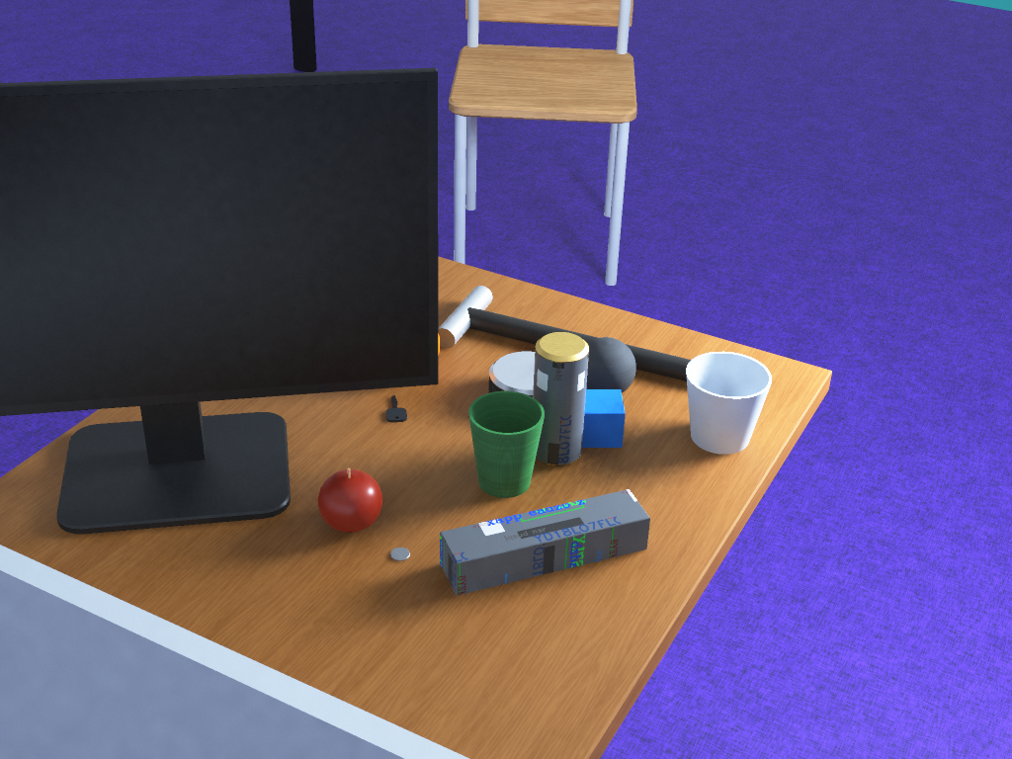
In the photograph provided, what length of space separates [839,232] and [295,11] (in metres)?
1.95

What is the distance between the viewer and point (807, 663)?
88.35 inches

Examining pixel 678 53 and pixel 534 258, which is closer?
pixel 534 258

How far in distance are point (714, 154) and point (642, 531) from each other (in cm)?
291.3

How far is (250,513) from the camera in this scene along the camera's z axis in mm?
1269

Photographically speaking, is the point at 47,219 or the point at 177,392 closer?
the point at 47,219

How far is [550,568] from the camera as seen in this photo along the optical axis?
1220 millimetres

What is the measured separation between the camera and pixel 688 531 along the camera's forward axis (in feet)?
4.19

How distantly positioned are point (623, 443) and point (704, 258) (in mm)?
2116

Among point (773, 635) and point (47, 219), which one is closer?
point (47, 219)

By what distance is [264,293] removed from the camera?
1231 millimetres

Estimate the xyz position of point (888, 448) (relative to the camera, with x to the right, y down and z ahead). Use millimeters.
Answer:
(799, 143, 2766)

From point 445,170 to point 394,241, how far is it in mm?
2665

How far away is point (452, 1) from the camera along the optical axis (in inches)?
202.02

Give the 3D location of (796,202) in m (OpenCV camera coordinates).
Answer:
(0.817, -0.499, 3.732)

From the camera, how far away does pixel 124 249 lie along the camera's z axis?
1183 mm

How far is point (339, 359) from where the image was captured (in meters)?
1.28
